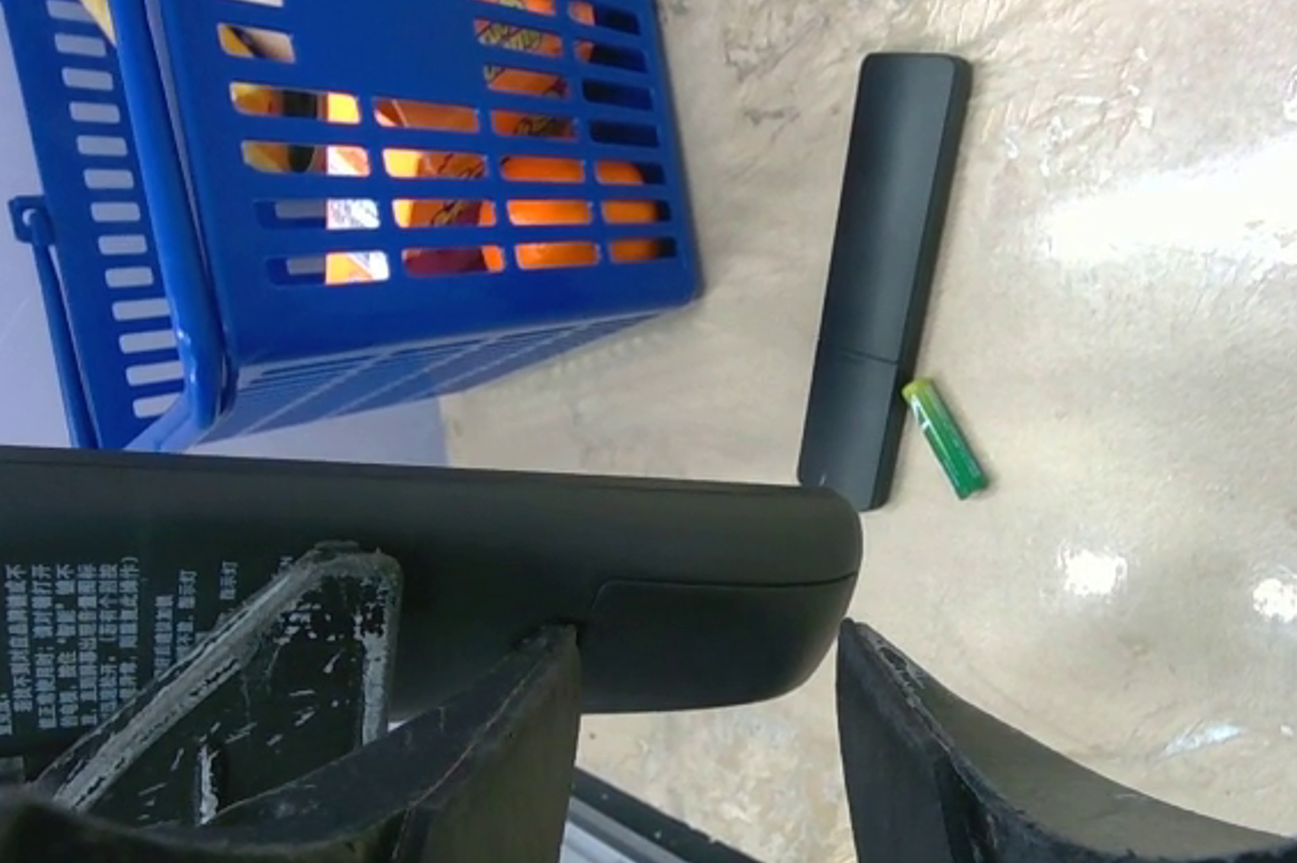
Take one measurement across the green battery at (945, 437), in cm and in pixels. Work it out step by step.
Physical span ≈ 4.2 cm
Opposite edges: (914, 381), (975, 491)
Span in pixels = √((975 − 914)² + (491 − 381)²) = 126 px
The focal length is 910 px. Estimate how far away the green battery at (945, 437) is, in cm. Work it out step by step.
Depth = focal length × physical span / span in pixels = 910 × 4.2 / 126 = 30.3 cm
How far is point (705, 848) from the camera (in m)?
0.46
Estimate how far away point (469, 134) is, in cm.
30.1
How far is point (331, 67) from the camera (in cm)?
27.0
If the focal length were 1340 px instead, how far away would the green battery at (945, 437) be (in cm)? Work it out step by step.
Depth = focal length × physical span / span in pixels = 1340 × 4.2 / 126 = 44.7 cm
